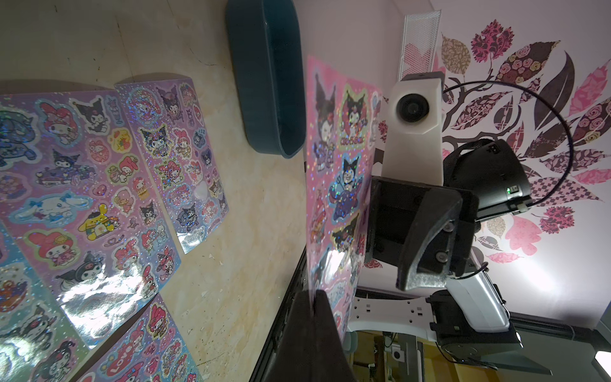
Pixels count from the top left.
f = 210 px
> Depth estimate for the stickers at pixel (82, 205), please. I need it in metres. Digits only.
0.150
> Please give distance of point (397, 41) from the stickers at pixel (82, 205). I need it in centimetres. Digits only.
70.1
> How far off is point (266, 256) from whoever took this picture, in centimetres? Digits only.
44.5
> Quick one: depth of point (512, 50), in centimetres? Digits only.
53.0
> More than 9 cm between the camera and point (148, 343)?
Yes.
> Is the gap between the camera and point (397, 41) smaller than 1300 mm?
Yes.
